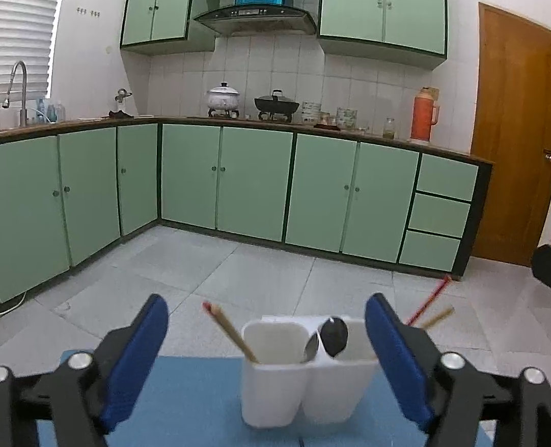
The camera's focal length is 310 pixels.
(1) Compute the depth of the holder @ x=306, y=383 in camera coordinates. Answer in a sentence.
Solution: The scene depth at the holder @ x=306, y=383 is 0.29m.
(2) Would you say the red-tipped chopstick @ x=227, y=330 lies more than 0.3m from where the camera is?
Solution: No.
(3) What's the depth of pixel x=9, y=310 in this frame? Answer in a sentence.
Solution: Pixel x=9, y=310 sits 1.00m from the camera.
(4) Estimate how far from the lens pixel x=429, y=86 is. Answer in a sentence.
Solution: In this image, the depth of pixel x=429, y=86 is roughly 1.92m.
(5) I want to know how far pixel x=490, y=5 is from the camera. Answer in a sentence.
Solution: The image puts pixel x=490, y=5 at a depth of 1.53m.
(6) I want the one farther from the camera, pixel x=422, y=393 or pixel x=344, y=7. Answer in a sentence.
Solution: Between pixel x=422, y=393 and pixel x=344, y=7, the object deeper in the scene is pixel x=344, y=7.
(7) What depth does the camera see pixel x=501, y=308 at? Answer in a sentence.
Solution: Pixel x=501, y=308 appears at a camera distance of 1.47m.
